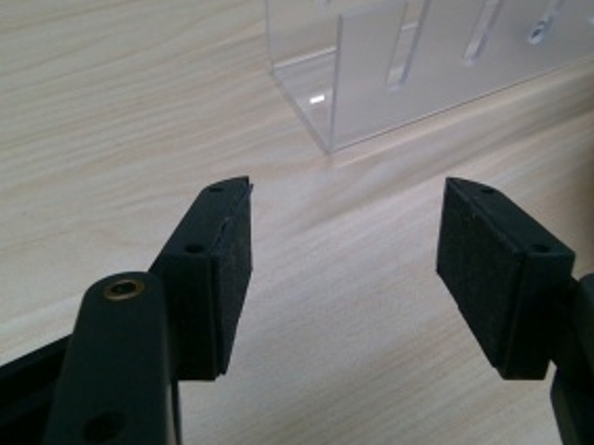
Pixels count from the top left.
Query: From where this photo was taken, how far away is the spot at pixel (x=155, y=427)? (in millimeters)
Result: around 50 millimeters
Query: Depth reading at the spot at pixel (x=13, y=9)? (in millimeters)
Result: around 254 millimeters
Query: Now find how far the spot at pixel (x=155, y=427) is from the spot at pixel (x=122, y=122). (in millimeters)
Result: around 183 millimeters
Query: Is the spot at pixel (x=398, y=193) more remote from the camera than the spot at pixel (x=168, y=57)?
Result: no
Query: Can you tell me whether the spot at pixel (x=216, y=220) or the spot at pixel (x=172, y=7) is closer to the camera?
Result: the spot at pixel (x=216, y=220)
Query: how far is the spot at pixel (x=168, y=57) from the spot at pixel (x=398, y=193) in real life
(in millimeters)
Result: around 137 millimeters
